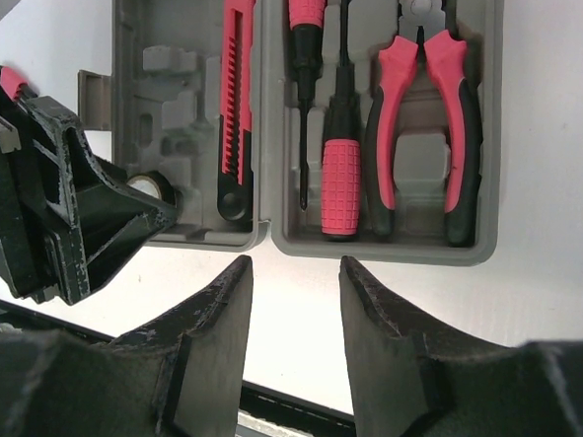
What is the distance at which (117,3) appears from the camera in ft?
0.916

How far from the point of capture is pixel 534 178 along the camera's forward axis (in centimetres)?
19.5

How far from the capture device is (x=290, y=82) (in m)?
0.230

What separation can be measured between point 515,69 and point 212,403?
0.700 feet

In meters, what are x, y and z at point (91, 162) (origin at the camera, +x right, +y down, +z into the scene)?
(-0.086, -0.024, 0.166)

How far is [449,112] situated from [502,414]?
0.591 feet

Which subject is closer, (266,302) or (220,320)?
(220,320)

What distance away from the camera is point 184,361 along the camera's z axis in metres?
0.058

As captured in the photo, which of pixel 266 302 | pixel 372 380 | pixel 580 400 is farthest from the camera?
pixel 266 302

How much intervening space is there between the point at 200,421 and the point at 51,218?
0.144 m

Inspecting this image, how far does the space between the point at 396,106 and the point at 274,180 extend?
0.081m

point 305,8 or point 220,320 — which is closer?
point 220,320

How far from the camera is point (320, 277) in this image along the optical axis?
0.802 ft

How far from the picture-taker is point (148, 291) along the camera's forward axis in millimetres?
302

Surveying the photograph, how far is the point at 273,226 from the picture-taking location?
0.231m

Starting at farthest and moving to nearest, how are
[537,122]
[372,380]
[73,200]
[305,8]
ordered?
1. [305,8]
2. [537,122]
3. [73,200]
4. [372,380]

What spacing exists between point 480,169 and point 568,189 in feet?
0.156

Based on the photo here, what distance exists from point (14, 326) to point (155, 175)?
0.766 feet

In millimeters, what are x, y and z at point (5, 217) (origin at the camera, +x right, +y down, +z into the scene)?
(-117, 0, 159)

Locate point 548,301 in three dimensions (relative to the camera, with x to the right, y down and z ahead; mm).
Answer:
(133, 43, 194)

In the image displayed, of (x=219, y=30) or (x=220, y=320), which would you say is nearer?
(x=220, y=320)

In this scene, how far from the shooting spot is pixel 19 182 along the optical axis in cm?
16.3

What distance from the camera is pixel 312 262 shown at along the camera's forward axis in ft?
0.808
